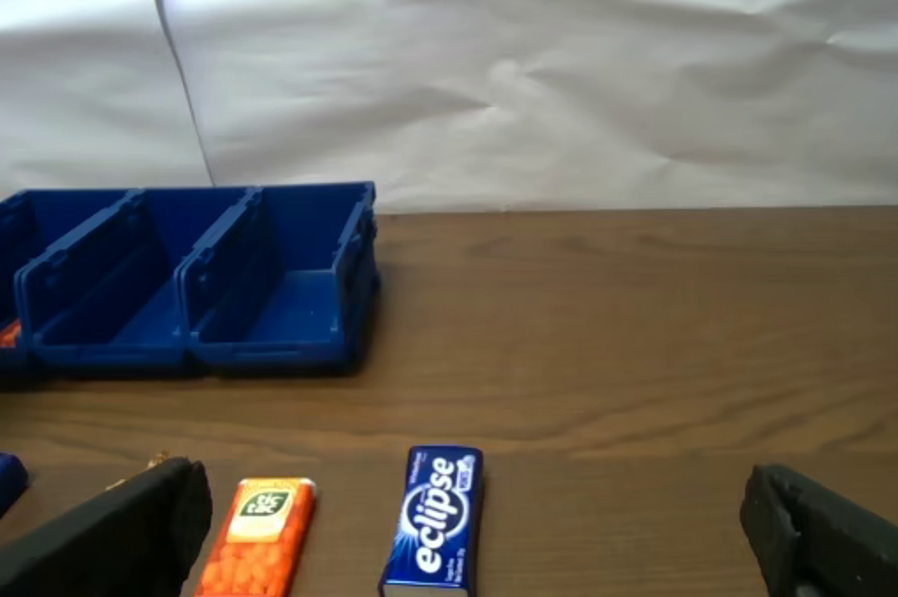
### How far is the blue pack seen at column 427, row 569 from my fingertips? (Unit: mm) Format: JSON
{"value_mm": 171}

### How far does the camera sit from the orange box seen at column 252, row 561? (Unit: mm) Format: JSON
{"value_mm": 251}

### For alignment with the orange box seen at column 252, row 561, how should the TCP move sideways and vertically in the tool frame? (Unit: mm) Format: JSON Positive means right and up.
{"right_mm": -103, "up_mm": -150}

